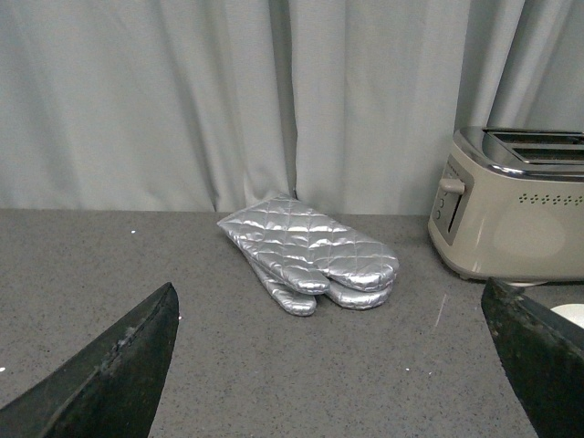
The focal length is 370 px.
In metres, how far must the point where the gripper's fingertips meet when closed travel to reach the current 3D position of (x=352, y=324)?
0.383

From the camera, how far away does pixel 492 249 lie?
49.1 cm

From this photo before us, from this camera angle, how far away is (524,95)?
0.579 meters

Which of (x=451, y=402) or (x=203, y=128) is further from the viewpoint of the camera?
(x=203, y=128)

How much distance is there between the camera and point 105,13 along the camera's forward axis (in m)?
0.505

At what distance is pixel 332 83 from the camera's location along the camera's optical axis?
541mm

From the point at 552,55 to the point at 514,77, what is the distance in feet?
0.222

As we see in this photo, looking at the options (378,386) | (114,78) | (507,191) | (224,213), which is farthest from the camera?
(224,213)

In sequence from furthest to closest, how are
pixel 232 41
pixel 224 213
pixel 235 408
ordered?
1. pixel 224 213
2. pixel 232 41
3. pixel 235 408

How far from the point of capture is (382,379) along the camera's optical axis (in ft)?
1.296

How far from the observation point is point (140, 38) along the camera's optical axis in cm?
52.1

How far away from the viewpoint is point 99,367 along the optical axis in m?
0.067

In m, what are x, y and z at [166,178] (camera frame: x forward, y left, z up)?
(0.652, 0.224, 0.082)

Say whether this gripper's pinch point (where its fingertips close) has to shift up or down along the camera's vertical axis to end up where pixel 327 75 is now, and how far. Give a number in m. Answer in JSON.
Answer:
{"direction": "up", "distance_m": 0.237}

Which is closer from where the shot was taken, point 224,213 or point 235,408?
point 235,408

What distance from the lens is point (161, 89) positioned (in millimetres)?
561

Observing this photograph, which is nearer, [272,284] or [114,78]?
[272,284]

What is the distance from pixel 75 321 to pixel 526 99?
2.430 feet

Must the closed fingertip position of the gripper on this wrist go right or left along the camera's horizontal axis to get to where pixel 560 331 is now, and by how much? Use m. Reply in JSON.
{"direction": "right", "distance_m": 0.045}

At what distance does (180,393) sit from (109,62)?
478mm

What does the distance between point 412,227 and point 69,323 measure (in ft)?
1.808

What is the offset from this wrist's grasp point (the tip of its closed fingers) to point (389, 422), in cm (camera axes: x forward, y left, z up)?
(25.1, -8.5, -17.5)

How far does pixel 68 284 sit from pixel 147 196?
219 mm

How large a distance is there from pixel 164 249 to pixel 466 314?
45.6 centimetres

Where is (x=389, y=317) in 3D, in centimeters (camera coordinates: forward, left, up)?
(47.4, -12.7, -12.1)

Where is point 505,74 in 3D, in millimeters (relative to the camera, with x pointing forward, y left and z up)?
(570, -339, 237)

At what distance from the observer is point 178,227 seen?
64.2 cm
